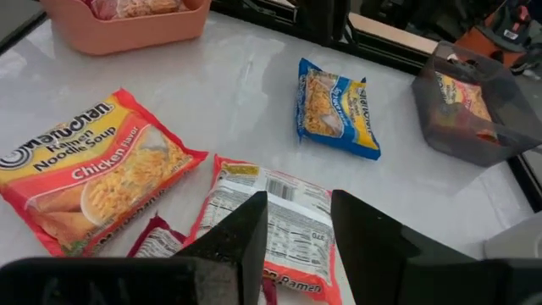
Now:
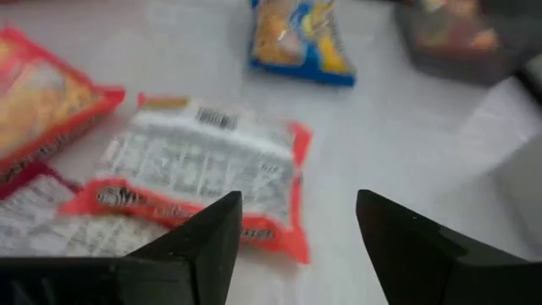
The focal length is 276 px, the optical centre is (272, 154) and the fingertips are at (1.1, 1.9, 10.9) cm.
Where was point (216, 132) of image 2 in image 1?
[280, 200]
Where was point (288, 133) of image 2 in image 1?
[329, 203]
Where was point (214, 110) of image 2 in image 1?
[277, 179]
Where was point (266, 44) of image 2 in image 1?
[313, 117]
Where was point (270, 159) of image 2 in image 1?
[318, 228]
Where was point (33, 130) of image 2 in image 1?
[149, 185]
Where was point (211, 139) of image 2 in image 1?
[276, 206]
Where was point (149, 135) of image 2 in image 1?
[233, 200]
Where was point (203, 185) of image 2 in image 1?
[273, 247]
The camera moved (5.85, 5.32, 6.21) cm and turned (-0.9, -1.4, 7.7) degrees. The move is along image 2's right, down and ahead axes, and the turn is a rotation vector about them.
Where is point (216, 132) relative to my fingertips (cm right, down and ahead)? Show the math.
Match in image 1: (280, 200)
Lens distortion: small
With the camera's turn undone = (280, 200) rotated by (0.9, 1.4, -7.7) degrees = (293, 194)
Disparity in x = 293 - 216 = 77 px
Pixels from centre = 293 - 272 = 21 px
Depth = (focal length × move right - pixels from centre × move ahead) / disparity = (276 × 5.85 - 21 × 6.21) / 77 = (1614.6 - 130.41) / 77 = 1484.19 / 77 = 19.3 cm
Right of the camera = (x - centre x) × depth / focal length = (216 - 272) × 19.3 / 276 = -3.9 cm
Down from the camera = (y - centre y) × depth / focal length = (132 - 154) × 19.3 / 276 = -1.5 cm
From the fingertips = (right, down, depth) - fingertips = (-3.9, -1.5, 19.3) - (1.1, 1.9, 10.9) = (-5.0, -3.4, 8.4) cm
Is that point where the fingertips would close? no
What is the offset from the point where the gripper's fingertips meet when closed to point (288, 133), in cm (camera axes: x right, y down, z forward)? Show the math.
Match in image 1: (329, 203)
Lens distortion: small
With the camera's turn undone = (329, 203) rotated by (0.9, 1.4, -7.7) degrees = (342, 190)
Disparity in y = 190 - 133 = 57 px
Pixels from centre = 190 - 154 = 36 px
Depth = (focal length × move down - pixels from centre × move ahead) / disparity = (276 × 5.32 - 36 × 6.21) / 57 = (1468.32 - 223.56) / 57 = 1244.76 / 57 = 21.8 cm
Right of the camera = (x - centre x) × depth / focal length = (288 - 272) × 21.8 / 276 = 1.3 cm
Down from the camera = (y - centre y) × depth / focal length = (133 - 154) × 21.8 / 276 = -1.7 cm
From the fingertips = (right, down, depth) - fingertips = (1.3, -1.7, 21.8) - (1.1, 1.9, 10.9) = (0.2, -3.6, 10.9) cm
Is that point where the fingertips would close? no
